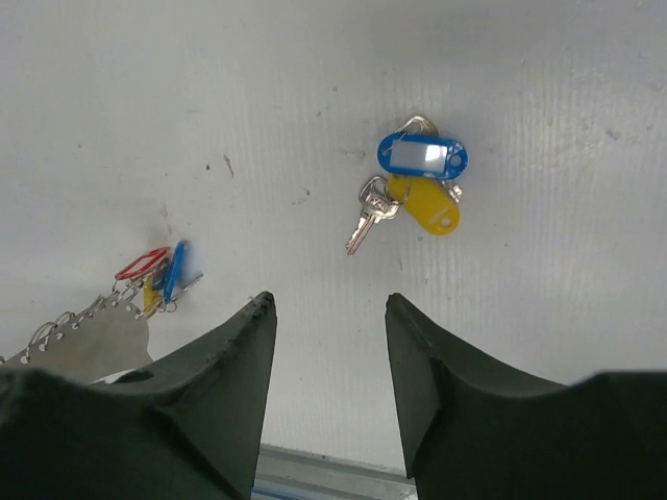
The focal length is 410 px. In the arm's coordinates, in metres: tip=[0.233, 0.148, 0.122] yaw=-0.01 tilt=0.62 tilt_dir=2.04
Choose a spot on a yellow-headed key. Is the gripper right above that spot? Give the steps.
Yellow-headed key: pixel (429, 205)
Where the gripper would land: (388, 226)
Offset right in the picture ~ 0.024 m
Offset up in the picture ~ 0.015 m
Picture right, in the arm's axes = (cos(yaw), sin(yaw)) = (cos(-0.01), sin(-0.01)) = (1.000, -0.010)
Picture up, in the arm's axes = (-sin(yaw), cos(yaw)) = (0.010, 1.000)
Move = offset right * picture right + offset up * picture up = 0.024 * (1.000, -0.010) + 0.015 * (0.010, 1.000) = (0.024, 0.015) m
Target = tip + move = (0.233, 0.148) + (0.024, 0.015) = (0.257, 0.163) m
Length of the move = sqrt(0.024**2 + 0.015**2) = 0.028 m
Lined up (within 0.02 m)? 0.028 >= 0.02, so no
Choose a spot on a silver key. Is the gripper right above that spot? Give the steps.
Silver key: pixel (378, 207)
Where the gripper would land: (388, 226)
Offset right in the picture ~ -0.006 m
Offset up in the picture ~ 0.011 m
Picture right, in the arm's axes = (cos(yaw), sin(yaw)) = (cos(-0.01), sin(-0.01)) = (1.000, -0.010)
Picture up, in the arm's axes = (-sin(yaw), cos(yaw)) = (0.010, 1.000)
Move = offset right * picture right + offset up * picture up = -0.006 * (1.000, -0.010) + 0.011 * (0.010, 1.000) = (-0.006, 0.011) m
Target = tip + move = (0.233, 0.148) + (-0.006, 0.011) = (0.227, 0.159) m
Length of the move = sqrt((-0.006)**2 + 0.011**2) = 0.013 m
Lined up (within 0.02 m)? 0.013 < 0.02, so yes
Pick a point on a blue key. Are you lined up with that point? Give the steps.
Blue key: pixel (415, 155)
Where the gripper would land: (388, 226)
Offset right in the picture ~ 0.014 m
Offset up in the picture ~ 0.042 m
Picture right, in the arm's axes = (cos(yaw), sin(yaw)) = (cos(-0.01), sin(-0.01)) = (1.000, -0.010)
Picture up, in the arm's axes = (-sin(yaw), cos(yaw)) = (0.010, 1.000)
Move = offset right * picture right + offset up * picture up = 0.014 * (1.000, -0.010) + 0.042 * (0.010, 1.000) = (0.014, 0.042) m
Target = tip + move = (0.233, 0.148) + (0.014, 0.042) = (0.247, 0.190) m
Length of the move = sqrt(0.014**2 + 0.042**2) = 0.044 m
Lined up (within 0.02 m)? 0.044 >= 0.02, so no
